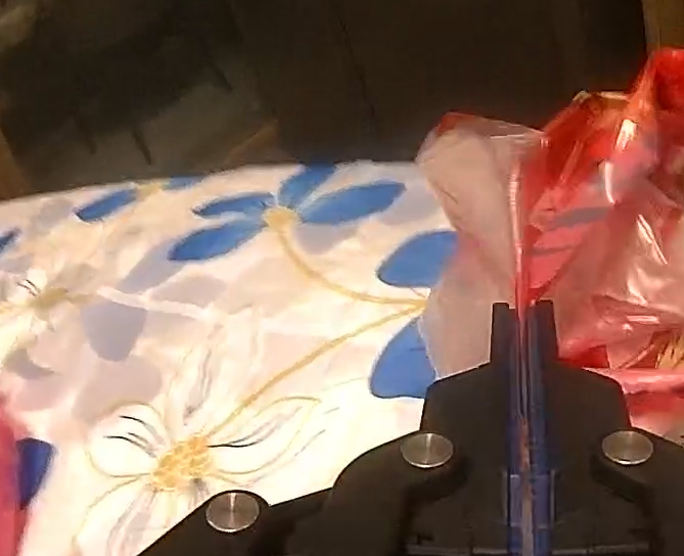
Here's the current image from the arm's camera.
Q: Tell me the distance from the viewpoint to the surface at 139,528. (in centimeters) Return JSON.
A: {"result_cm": 17.4}
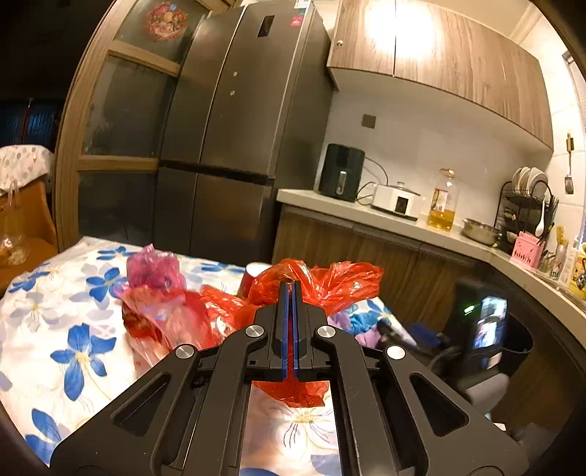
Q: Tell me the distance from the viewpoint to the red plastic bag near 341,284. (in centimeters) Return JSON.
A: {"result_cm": 16.4}
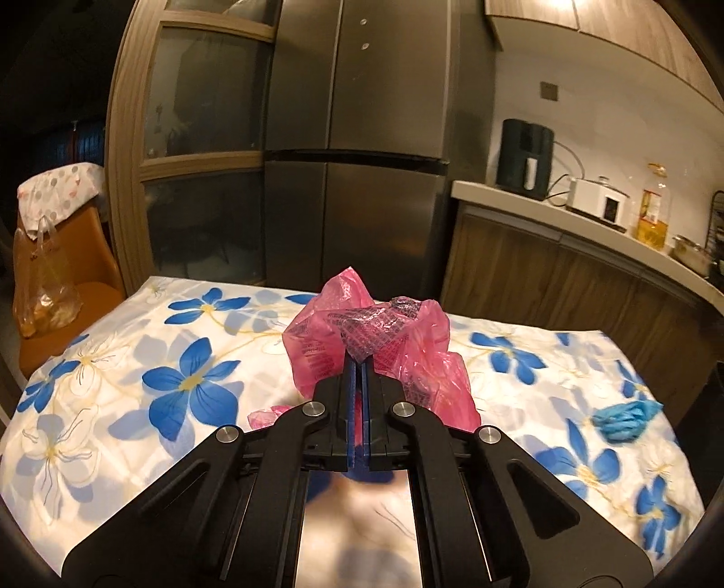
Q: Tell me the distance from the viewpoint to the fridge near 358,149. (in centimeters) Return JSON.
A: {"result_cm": 70.4}
